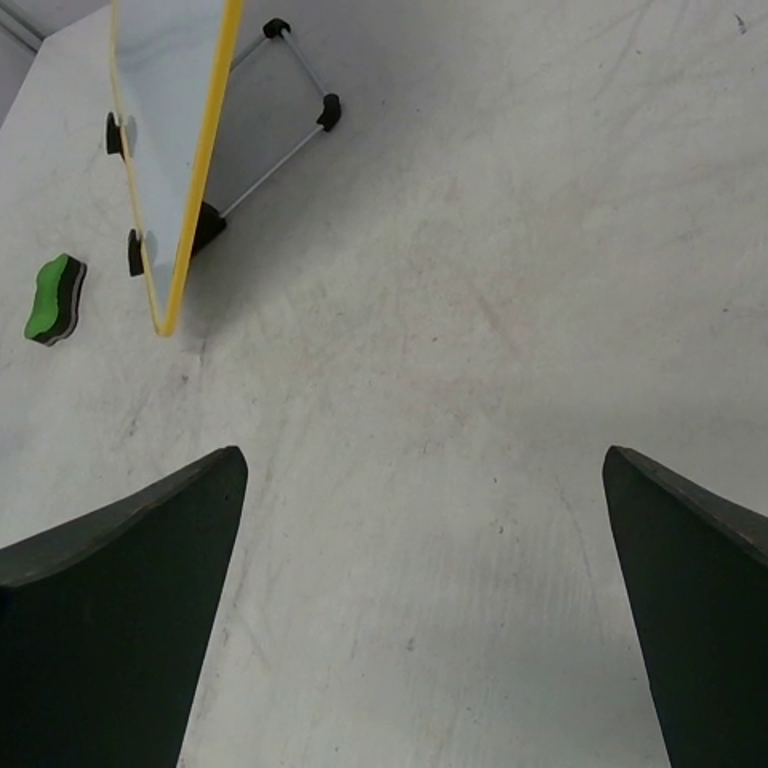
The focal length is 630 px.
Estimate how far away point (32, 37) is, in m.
0.799
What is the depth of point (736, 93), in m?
0.269
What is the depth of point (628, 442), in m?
0.238
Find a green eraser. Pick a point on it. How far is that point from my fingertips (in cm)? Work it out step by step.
Where the fingertips would meet: pixel (421, 466), depth ≈ 14.9 cm
Green eraser: pixel (58, 287), depth ≈ 48.5 cm
Ahead = object depth - fingertip depth = 48.5 - 14.9 = 33.6 cm
Right of the fingertips ≈ -28.8 cm
Down from the fingertips ≈ -10.0 cm
Total distance = √(ahead² + right² + down²) = √(33.6² + (-28.8)² + (-10.0)²) = 45.4 cm
